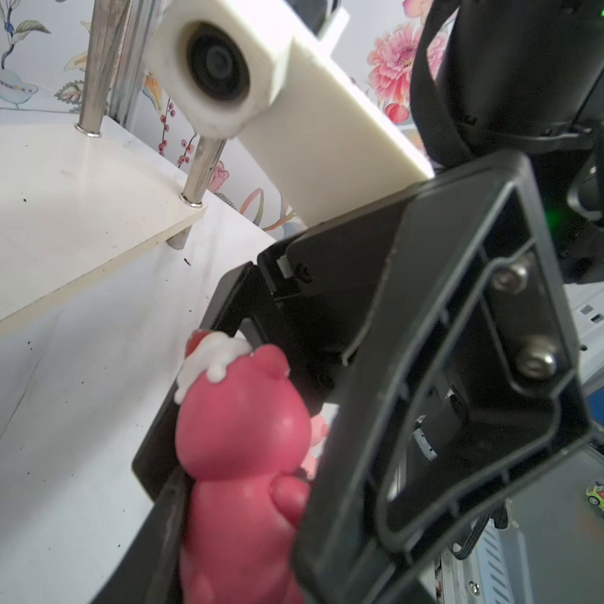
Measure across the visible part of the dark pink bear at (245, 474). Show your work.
Physical size ≈ 2.6 cm
Edge pixels: (187, 474), (300, 474)
Size in pixels = 300 - 187 = 113 px
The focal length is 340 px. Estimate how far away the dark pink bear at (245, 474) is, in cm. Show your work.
Distance = focal length * physical size / size in pixels = 340 * 2.6 / 113 = 7.8 cm
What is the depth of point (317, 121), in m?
0.101
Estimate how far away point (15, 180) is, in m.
0.299
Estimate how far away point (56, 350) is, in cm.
27.7
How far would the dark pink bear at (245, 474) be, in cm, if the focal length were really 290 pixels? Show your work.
Distance = focal length * physical size / size in pixels = 290 * 2.6 / 113 = 6.7 cm
